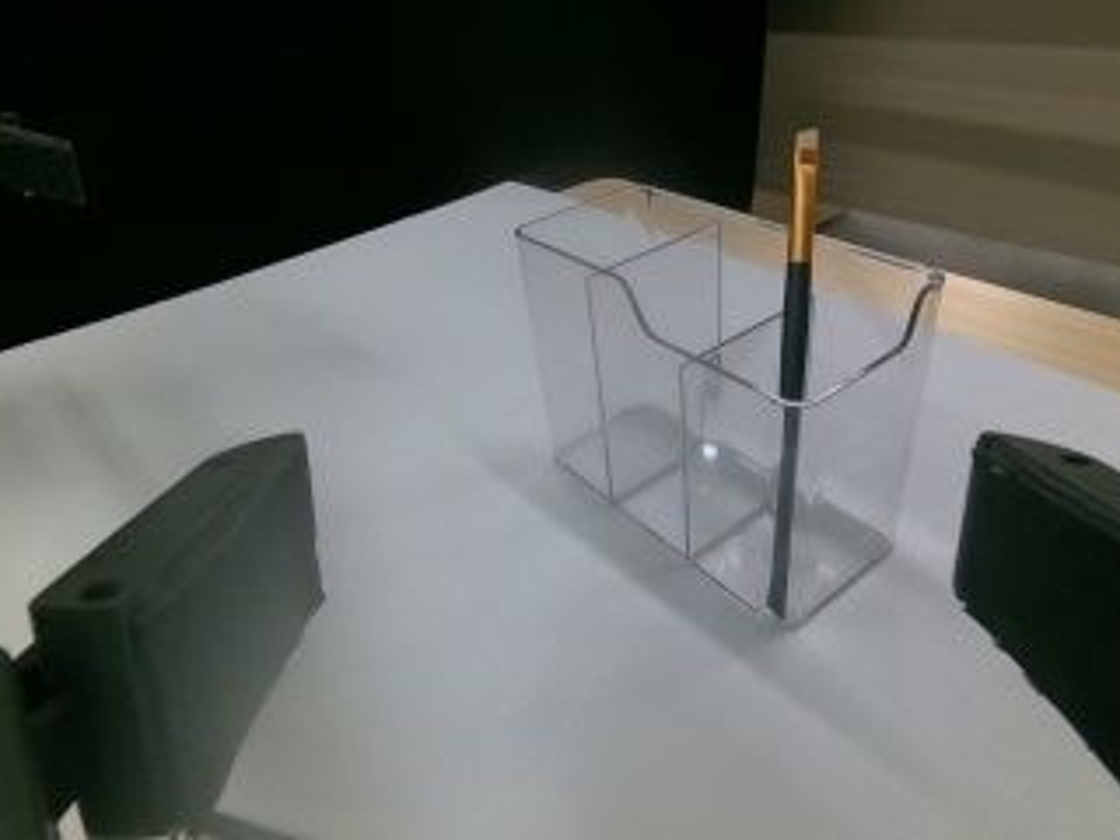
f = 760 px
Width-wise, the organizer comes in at 13.1 centimetres.
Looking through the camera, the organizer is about 25.0 centimetres away.
